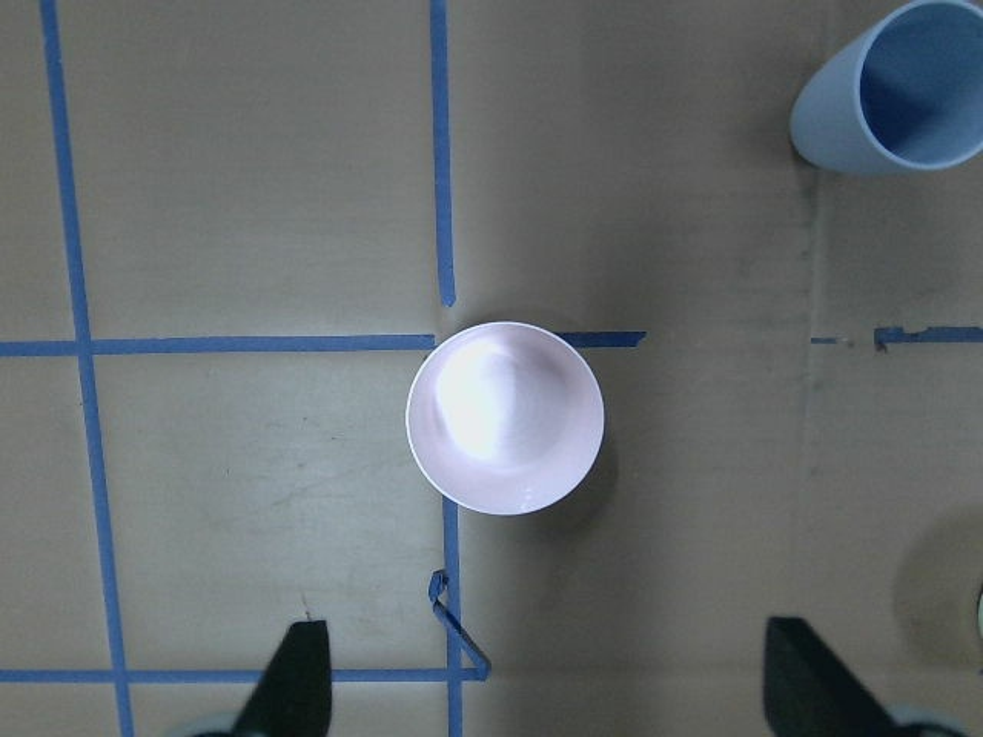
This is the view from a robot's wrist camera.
**Along the approach axis only, how far from the fingertips to the cup near [893, 106]?
(1) 274 mm
(2) 135 mm
(3) 33 mm
(4) 67 mm**
1

**Sideways move to line up with the cup near [893, 106], please.
(1) left 220 mm
(2) right 220 mm**
2

**Measure how far the cup near [893, 106] sits above or below the gripper's centerline in the wrist view.
(1) up 185 mm
(2) down 185 mm**
1

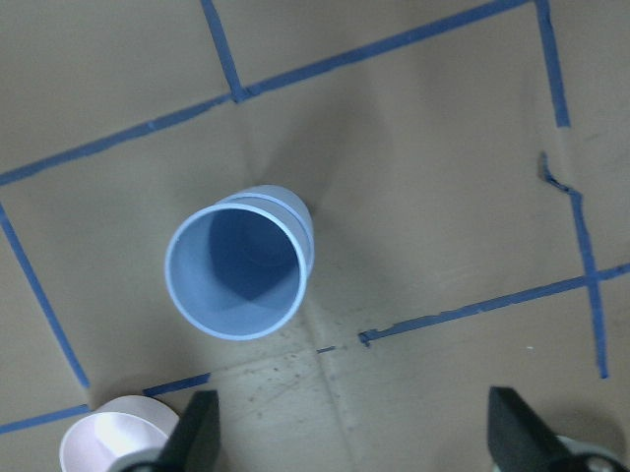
**Along the approach axis only, how far from the fingertips to the cup near [241, 256]?
(1) 122 mm
(2) 216 mm
(3) 68 mm**
2

**Sideways move to line up with the cup near [241, 256], please.
(1) left 75 mm
(2) right 75 mm**
1

**Measure how far the cup near [241, 256] sits above or below the gripper's centerline in the wrist view.
(1) up 22 mm
(2) down 22 mm**
1

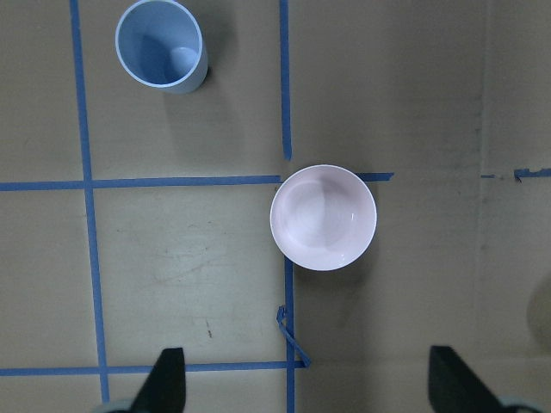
**Along the approach axis only, how far from the fingertips to the cup near [159, 45]?
(1) 303 mm
(2) 195 mm**
1

**Sideways move to line up with the cup near [159, 45], please.
(1) right 143 mm
(2) left 143 mm**
2

**Measure how far the cup near [159, 45] sits above or below the gripper's centerline in the wrist view.
(1) down 207 mm
(2) up 207 mm**
2

